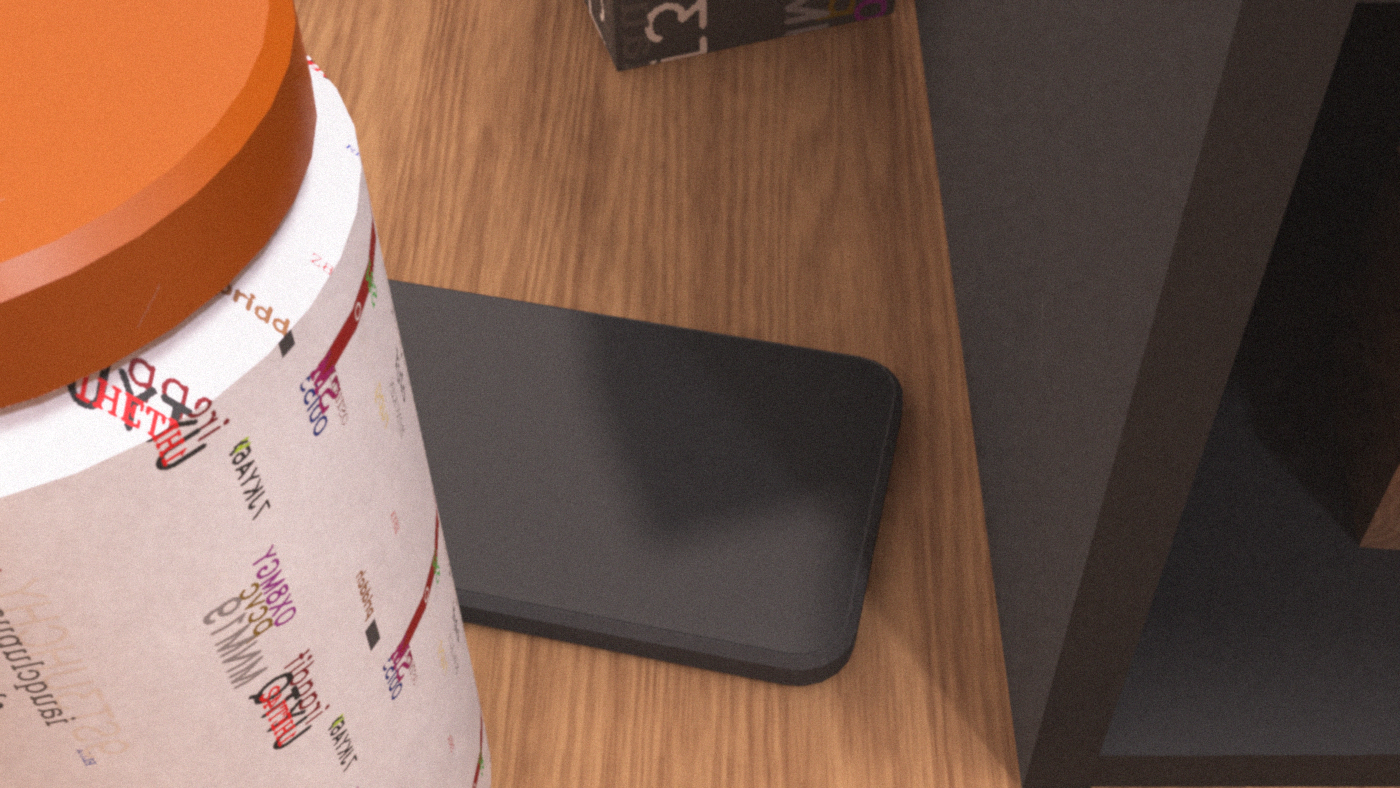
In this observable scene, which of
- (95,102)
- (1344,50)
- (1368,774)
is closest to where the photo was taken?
(95,102)

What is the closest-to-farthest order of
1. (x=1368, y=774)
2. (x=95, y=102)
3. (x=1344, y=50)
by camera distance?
(x=95, y=102)
(x=1368, y=774)
(x=1344, y=50)

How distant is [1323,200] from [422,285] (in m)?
0.182

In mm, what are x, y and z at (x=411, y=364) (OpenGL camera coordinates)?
(-54, 6, -312)

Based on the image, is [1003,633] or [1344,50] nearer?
[1003,633]

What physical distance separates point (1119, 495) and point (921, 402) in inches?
4.40

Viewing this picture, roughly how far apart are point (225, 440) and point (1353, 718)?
0.186 m

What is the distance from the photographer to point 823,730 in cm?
27.0

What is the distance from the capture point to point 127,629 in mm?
159

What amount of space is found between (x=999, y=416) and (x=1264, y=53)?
0.432 ft

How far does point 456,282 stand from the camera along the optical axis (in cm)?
33.8

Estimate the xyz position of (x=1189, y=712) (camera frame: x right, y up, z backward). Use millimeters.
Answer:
(76, -50, -259)

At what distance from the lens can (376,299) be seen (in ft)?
0.568

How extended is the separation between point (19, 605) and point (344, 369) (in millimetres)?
37

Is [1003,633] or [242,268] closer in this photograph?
[242,268]

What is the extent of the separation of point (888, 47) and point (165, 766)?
0.262 metres

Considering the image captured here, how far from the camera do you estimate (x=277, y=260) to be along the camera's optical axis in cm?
15.4

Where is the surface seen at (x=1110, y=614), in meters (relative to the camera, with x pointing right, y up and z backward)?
(0.055, -0.030, -0.224)

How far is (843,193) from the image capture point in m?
0.354

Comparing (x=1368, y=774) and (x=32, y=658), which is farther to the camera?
(x=1368, y=774)

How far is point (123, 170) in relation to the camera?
0.452 feet

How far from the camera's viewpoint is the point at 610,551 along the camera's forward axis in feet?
0.930

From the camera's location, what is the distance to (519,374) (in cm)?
31.0
